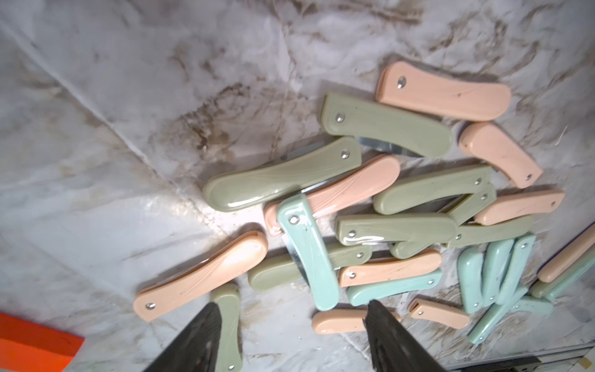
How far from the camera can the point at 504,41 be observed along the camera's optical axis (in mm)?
135

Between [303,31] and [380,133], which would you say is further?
[380,133]

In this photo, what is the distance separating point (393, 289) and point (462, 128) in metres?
0.137

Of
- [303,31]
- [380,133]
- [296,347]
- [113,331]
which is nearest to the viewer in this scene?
[303,31]

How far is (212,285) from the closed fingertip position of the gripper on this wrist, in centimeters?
7.4

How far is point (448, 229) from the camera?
0.533 ft

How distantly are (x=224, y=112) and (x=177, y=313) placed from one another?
0.144 meters

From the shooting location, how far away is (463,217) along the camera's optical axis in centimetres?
17.6

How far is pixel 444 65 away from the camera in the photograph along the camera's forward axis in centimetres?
13.2

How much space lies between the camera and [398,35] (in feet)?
0.389

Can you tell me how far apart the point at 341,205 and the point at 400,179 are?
5.1cm

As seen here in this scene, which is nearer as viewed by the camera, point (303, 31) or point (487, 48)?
point (303, 31)

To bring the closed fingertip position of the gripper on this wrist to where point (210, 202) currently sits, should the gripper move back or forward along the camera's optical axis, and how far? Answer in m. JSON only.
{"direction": "forward", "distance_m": 0.025}

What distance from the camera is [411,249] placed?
0.569 ft

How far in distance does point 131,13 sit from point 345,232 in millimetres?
159

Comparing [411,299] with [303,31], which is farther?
[411,299]

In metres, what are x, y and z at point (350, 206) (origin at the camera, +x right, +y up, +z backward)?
(0.043, -0.010, -0.157)

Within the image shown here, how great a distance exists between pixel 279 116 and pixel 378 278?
14.9cm

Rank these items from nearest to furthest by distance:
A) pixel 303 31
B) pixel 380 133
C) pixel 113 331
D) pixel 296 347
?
pixel 303 31 < pixel 380 133 < pixel 113 331 < pixel 296 347

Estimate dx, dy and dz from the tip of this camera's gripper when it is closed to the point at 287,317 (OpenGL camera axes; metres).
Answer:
(-0.006, -0.055, -0.094)

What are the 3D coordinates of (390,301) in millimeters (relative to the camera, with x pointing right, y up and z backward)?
(99, -104, -215)

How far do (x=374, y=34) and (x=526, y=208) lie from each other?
0.681ft

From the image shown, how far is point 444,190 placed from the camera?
158mm

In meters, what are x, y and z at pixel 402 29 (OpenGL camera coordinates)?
(0.061, 0.087, -0.118)

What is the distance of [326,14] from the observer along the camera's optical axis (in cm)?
10.7

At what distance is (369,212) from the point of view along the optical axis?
16.1cm

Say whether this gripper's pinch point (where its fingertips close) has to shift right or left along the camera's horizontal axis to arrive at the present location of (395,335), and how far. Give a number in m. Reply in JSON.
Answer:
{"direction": "right", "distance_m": 0.034}
